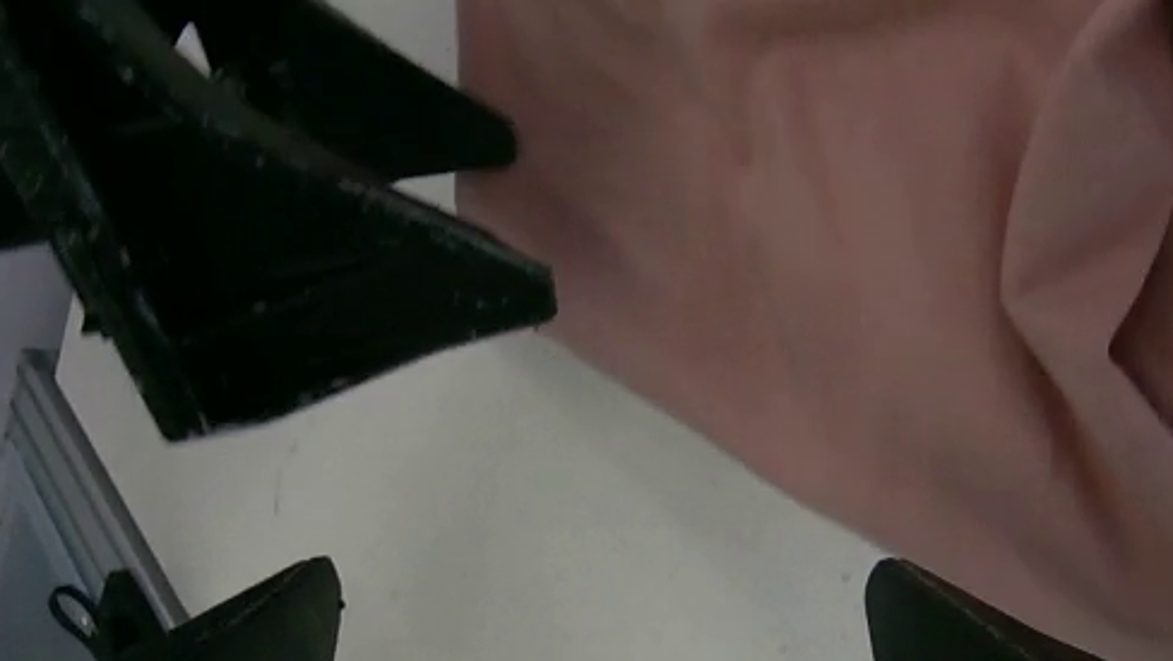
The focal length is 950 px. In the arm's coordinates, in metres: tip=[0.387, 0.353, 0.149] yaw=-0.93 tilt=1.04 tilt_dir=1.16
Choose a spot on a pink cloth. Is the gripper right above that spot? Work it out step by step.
Pink cloth: pixel (945, 186)
Going straight down, the gripper lands at: (886, 530)
Gap right in the image ≈ 0.019 m
Gap up in the image ≈ 0.077 m
Image right, in the arm's axes = (cos(yaw), sin(yaw)) = (cos(-0.93), sin(-0.93)) = (0.598, -0.802)
Image up, in the arm's axes = (-sin(yaw), cos(yaw)) = (0.802, 0.598)
Move = gap right · image right + gap up · image up = 0.019 · (0.598, -0.802) + 0.077 · (0.802, 0.598) = (0.073, 0.031) m
Goal = tip + move = (0.387, 0.353) + (0.073, 0.031) = (0.460, 0.384) m
Length of the move = √(0.073² + 0.031²) = 0.079 m
Lined up (within 0.02 m)? 0.079 ≥ 0.02, so no
